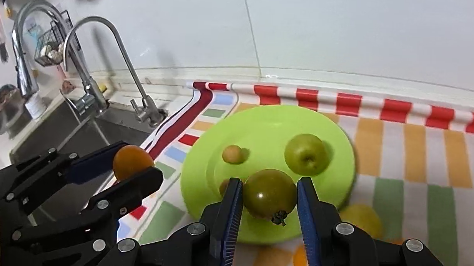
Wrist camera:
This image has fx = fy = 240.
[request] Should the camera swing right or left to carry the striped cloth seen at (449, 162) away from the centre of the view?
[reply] left
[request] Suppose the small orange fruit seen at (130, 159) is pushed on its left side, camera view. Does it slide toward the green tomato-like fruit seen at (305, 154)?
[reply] yes
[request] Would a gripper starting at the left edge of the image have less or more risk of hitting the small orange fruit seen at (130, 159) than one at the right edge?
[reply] more
